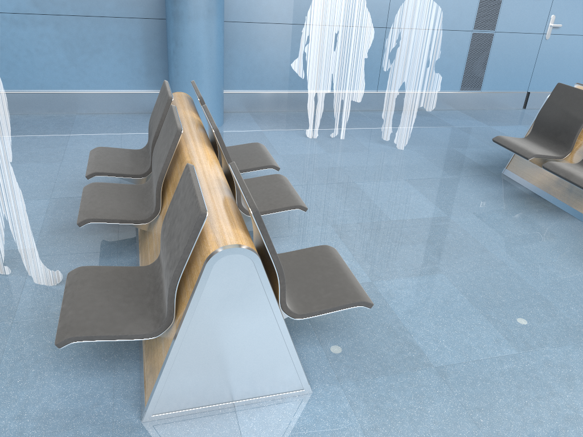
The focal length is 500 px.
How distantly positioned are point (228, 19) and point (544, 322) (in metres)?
4.56

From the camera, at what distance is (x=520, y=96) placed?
723cm

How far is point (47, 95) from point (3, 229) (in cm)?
334

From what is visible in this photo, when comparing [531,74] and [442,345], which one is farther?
[531,74]

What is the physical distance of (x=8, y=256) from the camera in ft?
10.0

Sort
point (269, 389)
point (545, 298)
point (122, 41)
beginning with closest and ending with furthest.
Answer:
point (269, 389) → point (545, 298) → point (122, 41)

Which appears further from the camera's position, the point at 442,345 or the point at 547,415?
the point at 442,345

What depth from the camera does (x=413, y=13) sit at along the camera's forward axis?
4770 mm

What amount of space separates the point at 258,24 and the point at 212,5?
955 mm

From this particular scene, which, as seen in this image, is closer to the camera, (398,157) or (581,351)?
(581,351)

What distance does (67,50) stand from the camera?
539cm

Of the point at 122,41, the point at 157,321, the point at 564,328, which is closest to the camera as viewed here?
the point at 157,321

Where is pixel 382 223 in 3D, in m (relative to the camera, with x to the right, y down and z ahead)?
(0.68, 0.04, 3.77)

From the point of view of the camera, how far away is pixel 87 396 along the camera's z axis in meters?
2.15

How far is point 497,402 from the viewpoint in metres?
2.28

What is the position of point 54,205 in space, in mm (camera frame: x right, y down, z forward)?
(-1728, -93, 3679)

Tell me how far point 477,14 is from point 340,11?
2.93 meters

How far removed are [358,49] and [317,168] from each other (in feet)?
4.54

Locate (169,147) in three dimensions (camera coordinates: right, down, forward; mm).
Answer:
(-637, -372, 2647)

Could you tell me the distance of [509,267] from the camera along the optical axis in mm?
3339

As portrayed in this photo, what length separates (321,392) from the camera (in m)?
2.26

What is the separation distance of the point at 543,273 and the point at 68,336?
2.85m

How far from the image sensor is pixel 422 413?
2.19m
